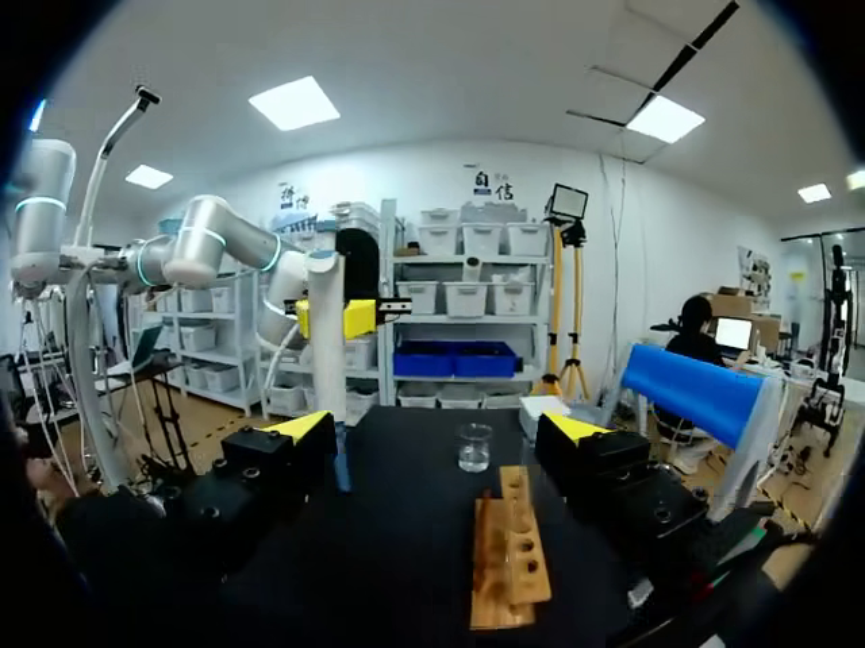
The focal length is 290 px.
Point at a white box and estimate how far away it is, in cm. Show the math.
Position in the image: (464, 296)
Endpoints: (446, 299), (485, 299)
Size in pixels = 485 - 446 = 39 px
True size: about 25.9 cm
Distance from the camera = focal length * true size / size in pixels = 290 * 25.9 / 39 = 192.6 cm
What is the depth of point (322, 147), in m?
2.379
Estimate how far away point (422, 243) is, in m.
2.039
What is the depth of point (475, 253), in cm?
197.3
